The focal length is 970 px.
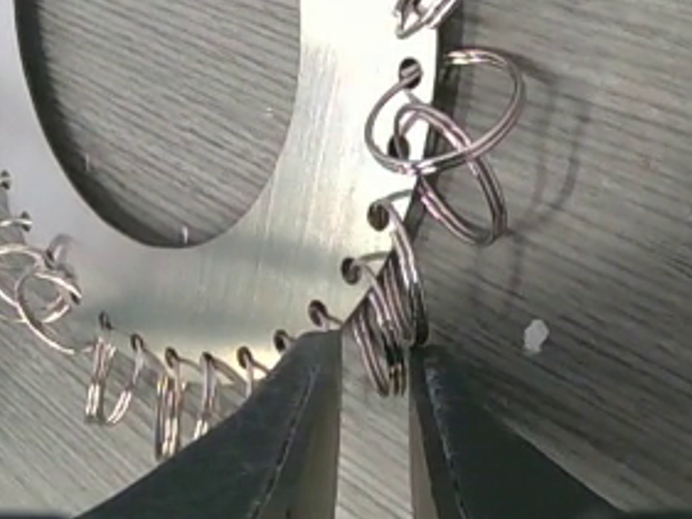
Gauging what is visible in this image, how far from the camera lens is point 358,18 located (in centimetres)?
14.4

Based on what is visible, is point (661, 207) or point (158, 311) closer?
point (661, 207)

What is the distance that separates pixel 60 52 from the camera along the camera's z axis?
0.680 ft

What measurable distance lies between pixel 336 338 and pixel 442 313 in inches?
0.65

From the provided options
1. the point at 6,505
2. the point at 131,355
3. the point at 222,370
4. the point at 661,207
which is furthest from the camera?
the point at 6,505

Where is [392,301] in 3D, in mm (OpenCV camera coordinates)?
(8, 7, 153)

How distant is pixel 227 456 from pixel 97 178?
123 millimetres

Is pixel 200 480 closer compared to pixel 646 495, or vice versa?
pixel 200 480

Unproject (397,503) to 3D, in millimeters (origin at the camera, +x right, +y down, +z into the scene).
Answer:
(9, 41, 162)

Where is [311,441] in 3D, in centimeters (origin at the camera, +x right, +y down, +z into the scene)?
(-0.4, 2.0, 10.5)

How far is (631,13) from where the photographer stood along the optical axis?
117 mm

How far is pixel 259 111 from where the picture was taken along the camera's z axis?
0.547 ft

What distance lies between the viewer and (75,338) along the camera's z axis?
22.2cm

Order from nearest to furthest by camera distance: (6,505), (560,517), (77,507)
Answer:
(560,517) → (77,507) → (6,505)

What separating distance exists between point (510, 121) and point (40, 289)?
0.139m

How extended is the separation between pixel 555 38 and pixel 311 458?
0.062m

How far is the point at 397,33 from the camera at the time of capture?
0.455 ft

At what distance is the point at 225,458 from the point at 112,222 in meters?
0.118

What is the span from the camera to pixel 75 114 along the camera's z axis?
20.7 centimetres

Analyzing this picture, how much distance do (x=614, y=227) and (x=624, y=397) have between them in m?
0.023

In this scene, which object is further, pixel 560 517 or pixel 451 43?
pixel 451 43

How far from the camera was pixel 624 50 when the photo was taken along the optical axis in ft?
0.388

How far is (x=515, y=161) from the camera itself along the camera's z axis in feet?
0.435
